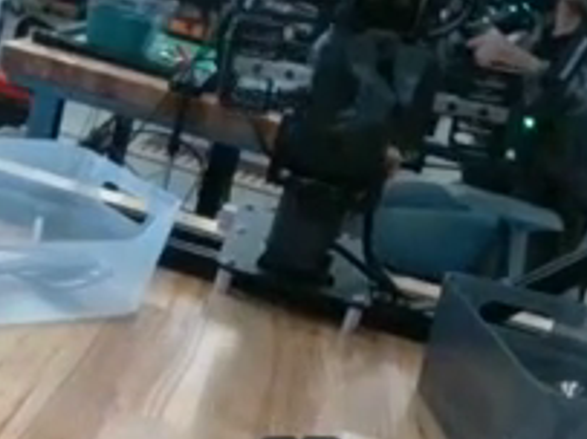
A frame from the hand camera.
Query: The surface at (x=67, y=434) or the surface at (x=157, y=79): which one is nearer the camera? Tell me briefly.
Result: The surface at (x=67, y=434) is closer to the camera.
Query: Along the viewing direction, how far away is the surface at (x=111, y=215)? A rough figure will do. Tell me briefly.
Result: Looks like 70 centimetres.
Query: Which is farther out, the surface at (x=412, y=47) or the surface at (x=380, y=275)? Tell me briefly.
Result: the surface at (x=380, y=275)
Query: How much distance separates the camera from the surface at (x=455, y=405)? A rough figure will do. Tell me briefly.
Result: The camera is 59 centimetres from the surface at (x=455, y=405).
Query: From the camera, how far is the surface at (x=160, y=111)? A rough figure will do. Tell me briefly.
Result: 176 centimetres, roughly.
